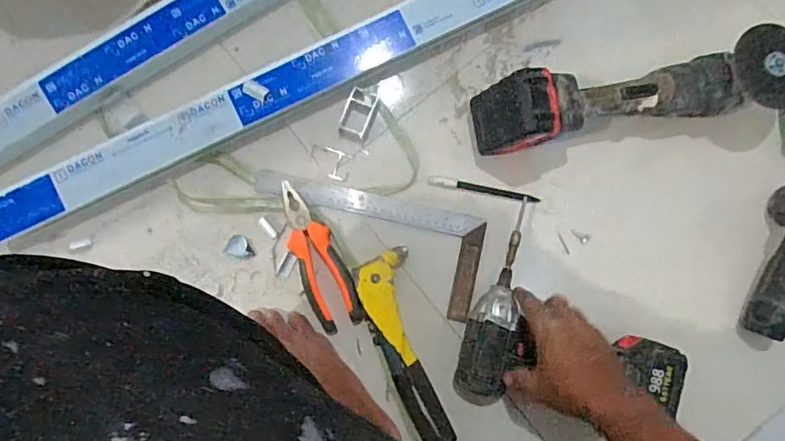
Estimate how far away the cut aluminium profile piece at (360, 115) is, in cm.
65.6
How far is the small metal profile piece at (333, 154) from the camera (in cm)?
66.3
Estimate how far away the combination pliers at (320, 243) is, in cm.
63.8
